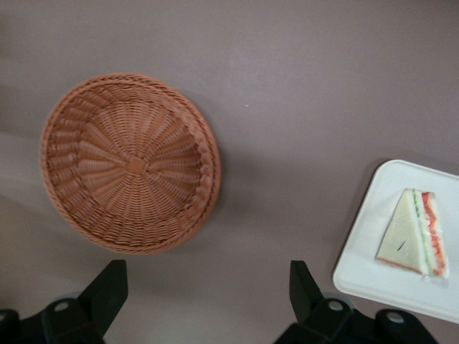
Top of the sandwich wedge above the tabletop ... 4.1 inches.
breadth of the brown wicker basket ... 11.3 inches.
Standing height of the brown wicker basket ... 2.2 inches.
